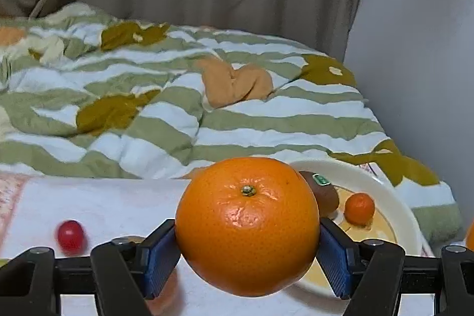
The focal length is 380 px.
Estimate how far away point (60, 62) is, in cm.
97.0
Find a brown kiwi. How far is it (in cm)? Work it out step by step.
Pixel: (322, 185)
Endpoints: (314, 173), (332, 213)
Apparent size = √((332 − 314)² + (213 − 173)²) = 44 px
True size ≈ 4.9 cm
Distance from the camera = focal length × true size / apparent size = 380 × 4.9 / 44 = 42.3 cm
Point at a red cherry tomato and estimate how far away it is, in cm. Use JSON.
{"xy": [71, 239], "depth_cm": 31.8}
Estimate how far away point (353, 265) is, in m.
0.105
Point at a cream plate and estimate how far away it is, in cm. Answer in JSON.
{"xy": [400, 230], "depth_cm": 40.9}
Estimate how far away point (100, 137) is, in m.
0.695
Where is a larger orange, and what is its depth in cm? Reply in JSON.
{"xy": [247, 216], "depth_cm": 12.3}
